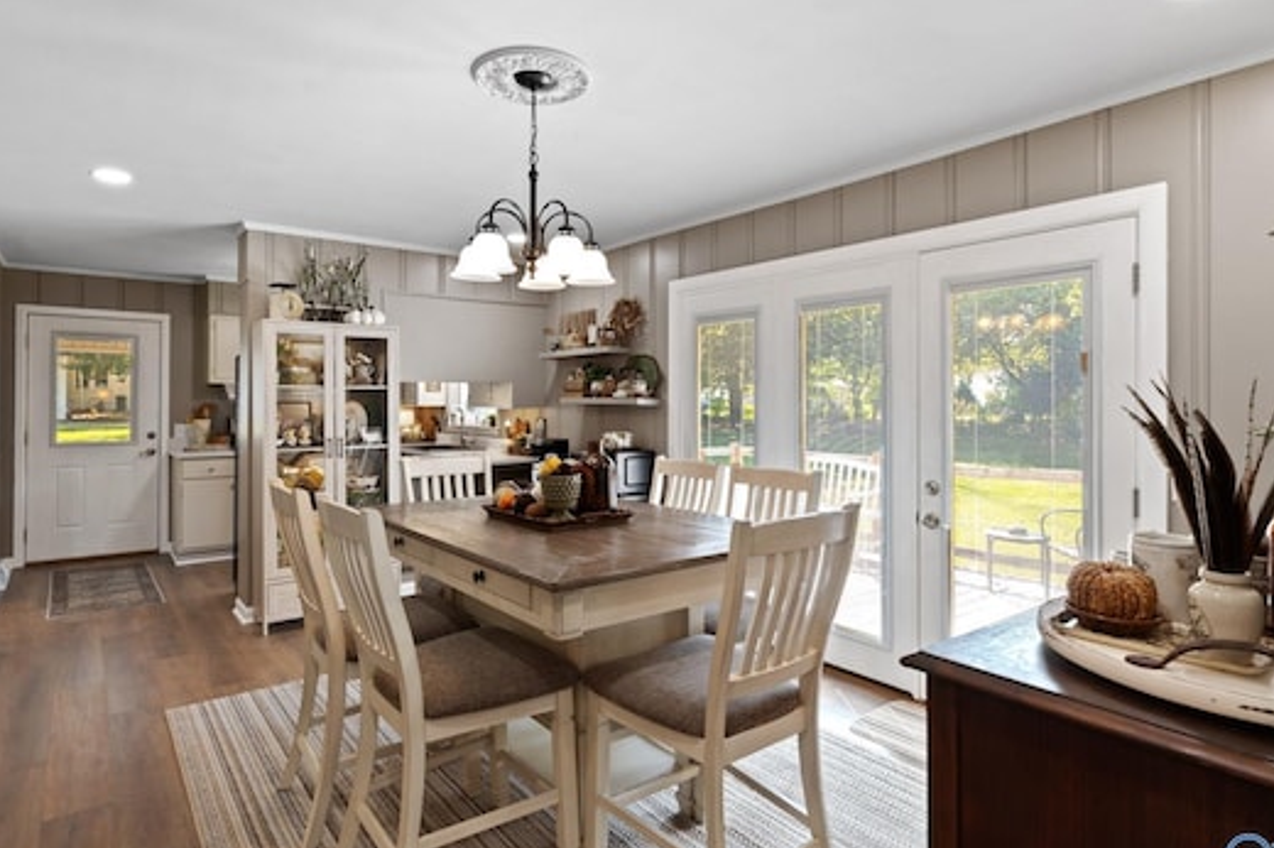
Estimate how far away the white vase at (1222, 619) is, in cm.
105.4
